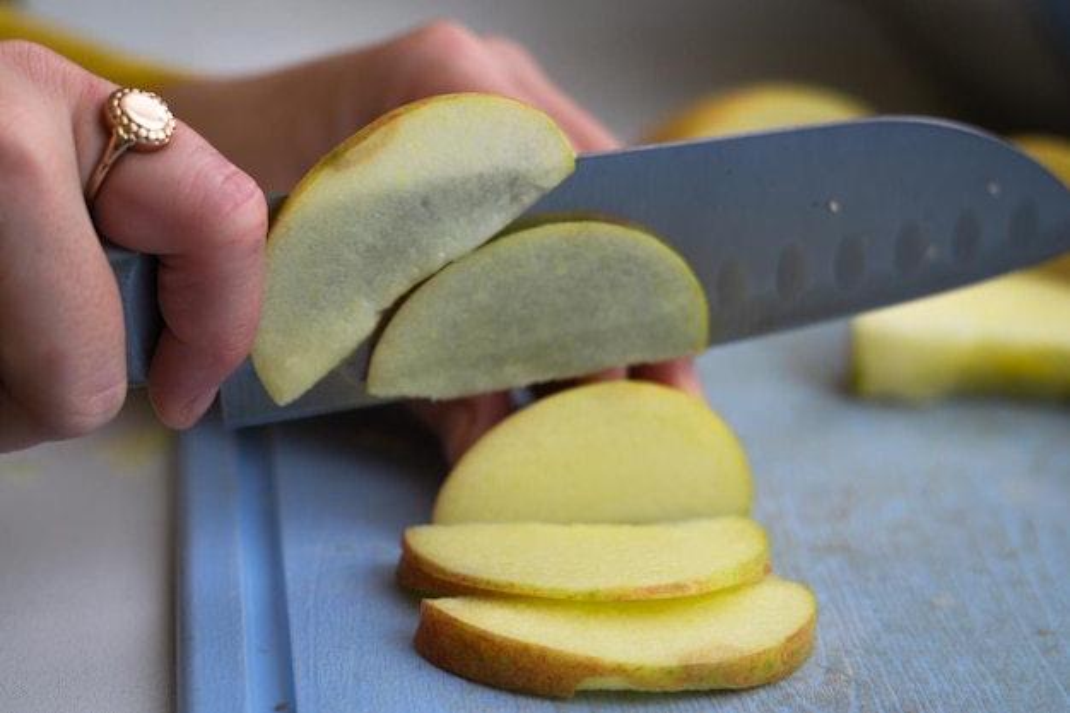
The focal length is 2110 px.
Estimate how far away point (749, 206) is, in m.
0.43
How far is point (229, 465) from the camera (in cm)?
44.9
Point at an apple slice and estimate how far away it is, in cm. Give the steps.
Location: (623, 642)
Edges: (417, 645), (811, 635)
Size in pixels = √((811 − 417)² + (645 − 635)²) = 394 px
True size ≈ 6.9 cm
Distance = focal length × true size ÷ size in pixels = 2110 × 6.9 ÷ 394 = 37.0 cm
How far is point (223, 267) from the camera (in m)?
0.35
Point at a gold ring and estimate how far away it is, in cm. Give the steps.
Location: (130, 130)
Edges: (86, 200), (158, 94)
Size in pixels = √((158 − 86)² + (200 − 94)²) = 128 px
True size ≈ 2.1 cm
Distance = focal length × true size ÷ size in pixels = 2110 × 2.1 ÷ 128 = 34.6 cm
